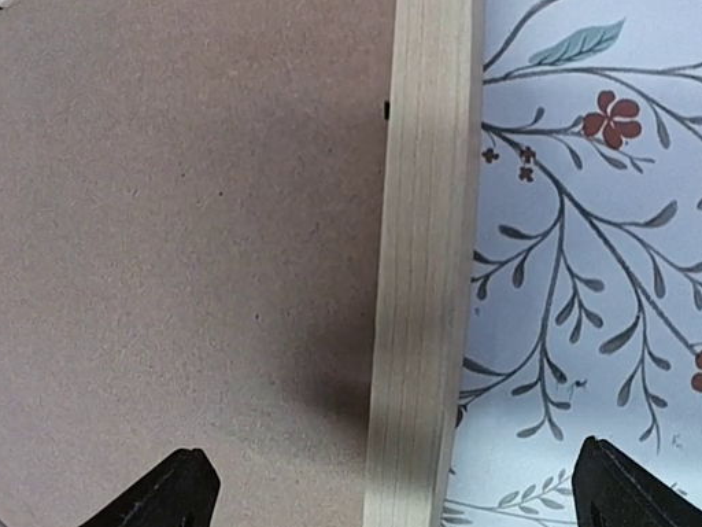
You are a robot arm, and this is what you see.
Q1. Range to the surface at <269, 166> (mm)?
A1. 126

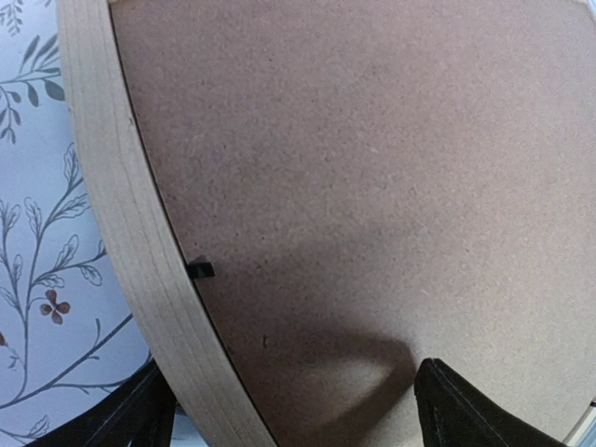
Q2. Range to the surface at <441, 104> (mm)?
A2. 111

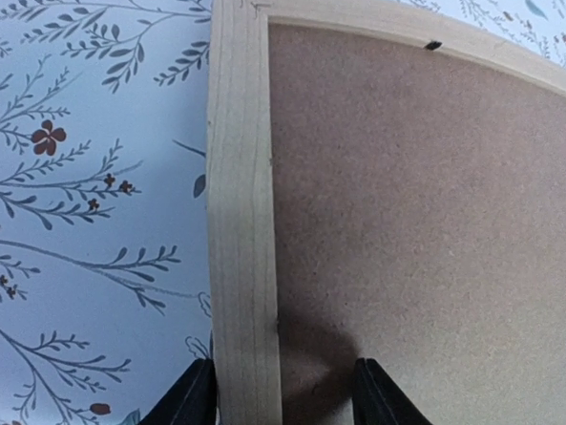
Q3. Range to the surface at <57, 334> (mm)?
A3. 93

